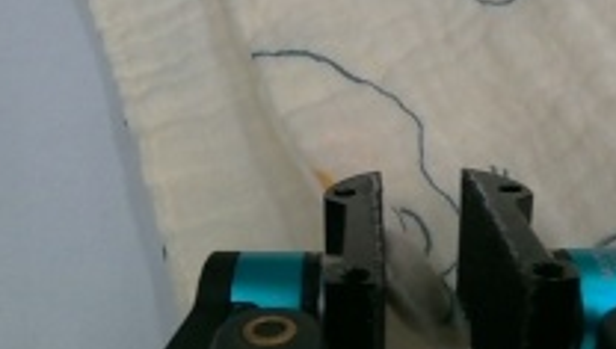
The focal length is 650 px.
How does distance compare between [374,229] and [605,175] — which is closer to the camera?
[374,229]

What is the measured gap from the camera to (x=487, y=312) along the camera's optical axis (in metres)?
0.08

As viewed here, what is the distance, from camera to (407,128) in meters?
0.13

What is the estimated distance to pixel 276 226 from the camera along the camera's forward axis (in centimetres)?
12.1

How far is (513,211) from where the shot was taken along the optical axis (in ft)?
0.28

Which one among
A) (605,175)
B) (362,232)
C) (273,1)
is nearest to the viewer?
(362,232)

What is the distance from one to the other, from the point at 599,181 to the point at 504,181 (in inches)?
1.24

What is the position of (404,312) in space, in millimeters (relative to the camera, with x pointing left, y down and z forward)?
(-14, 21, 95)

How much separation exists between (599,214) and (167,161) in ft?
0.28

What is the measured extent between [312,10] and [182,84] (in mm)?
35

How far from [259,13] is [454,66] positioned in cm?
4.9

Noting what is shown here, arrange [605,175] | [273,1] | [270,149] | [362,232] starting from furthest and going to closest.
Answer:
[273,1] → [270,149] → [605,175] → [362,232]

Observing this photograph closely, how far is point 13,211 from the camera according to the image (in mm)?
142

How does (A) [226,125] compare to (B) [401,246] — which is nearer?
(B) [401,246]

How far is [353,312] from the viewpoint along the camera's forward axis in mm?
72

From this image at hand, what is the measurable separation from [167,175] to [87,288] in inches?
1.08

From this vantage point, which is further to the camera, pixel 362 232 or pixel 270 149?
pixel 270 149

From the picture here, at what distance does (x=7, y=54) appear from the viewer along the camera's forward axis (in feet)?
0.55

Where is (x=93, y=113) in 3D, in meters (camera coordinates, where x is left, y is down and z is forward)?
(0.049, -0.014, 0.151)

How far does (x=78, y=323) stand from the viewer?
125 millimetres

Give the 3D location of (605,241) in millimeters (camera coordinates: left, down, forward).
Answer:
(-48, 11, 101)

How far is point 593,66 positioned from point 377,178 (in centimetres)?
5.8

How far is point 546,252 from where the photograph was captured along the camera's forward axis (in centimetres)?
7.5
